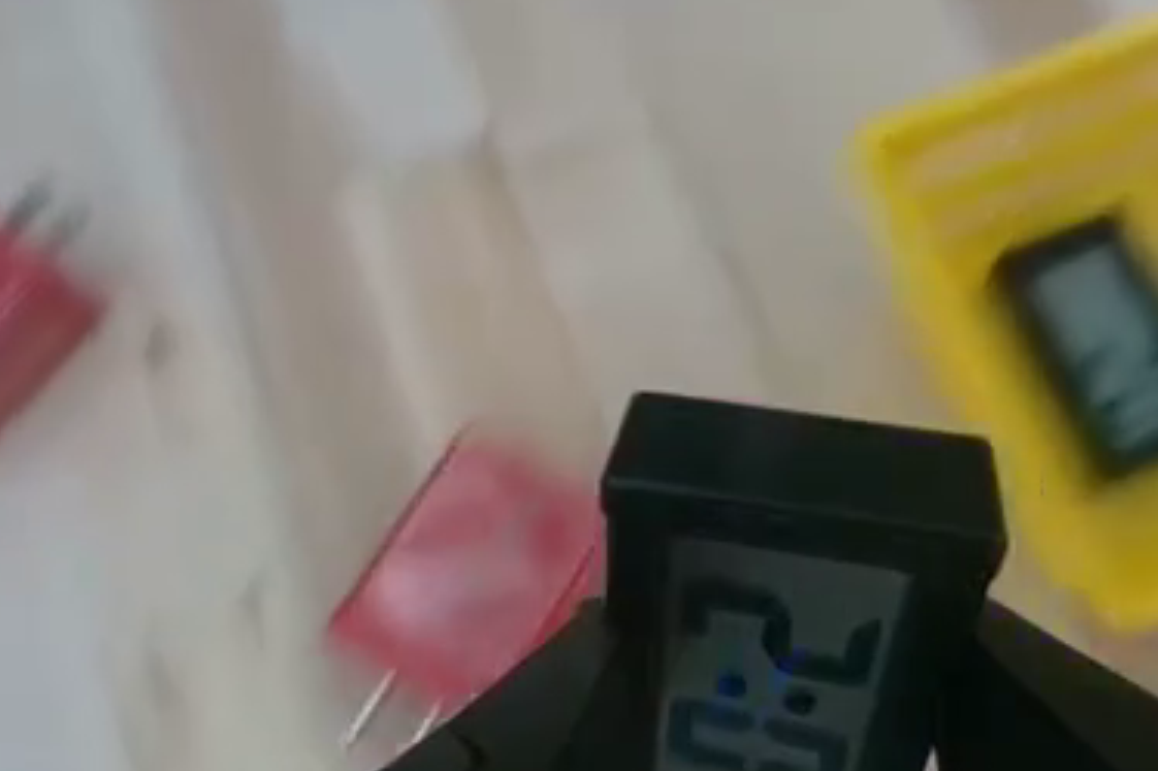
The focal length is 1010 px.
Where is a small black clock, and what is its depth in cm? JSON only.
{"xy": [806, 524], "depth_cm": 8.7}
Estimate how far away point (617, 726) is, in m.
0.086
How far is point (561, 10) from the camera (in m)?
0.289
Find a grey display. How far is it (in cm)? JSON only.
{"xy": [778, 617], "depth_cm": 9.3}
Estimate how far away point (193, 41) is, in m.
0.289
